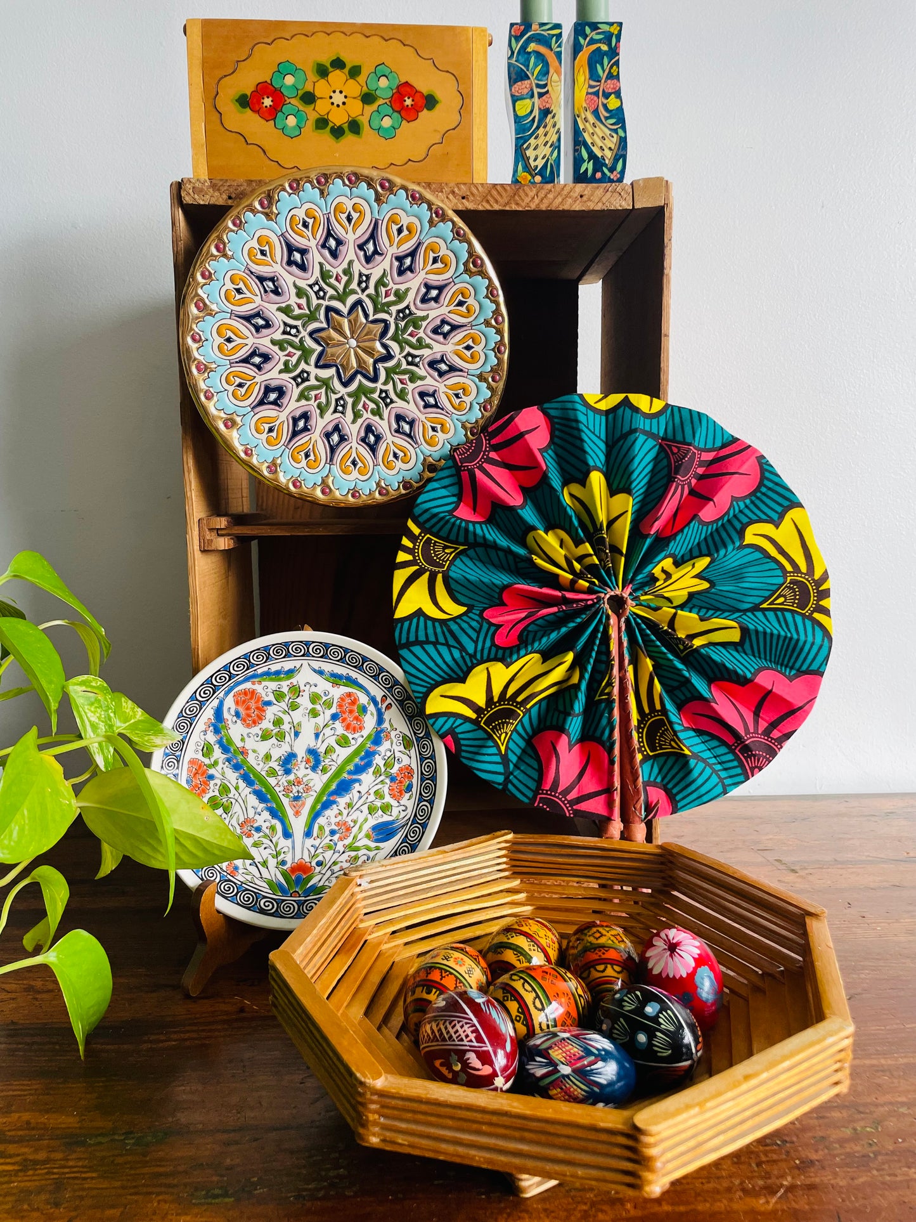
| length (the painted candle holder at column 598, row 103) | 100 mm. |
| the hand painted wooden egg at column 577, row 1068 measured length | 52 mm. |
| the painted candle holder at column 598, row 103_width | 30 mm. |
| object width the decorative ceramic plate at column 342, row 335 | 201 mm. |
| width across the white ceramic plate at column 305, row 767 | 186 mm. |
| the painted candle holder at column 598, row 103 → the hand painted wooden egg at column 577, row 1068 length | 551 mm. |
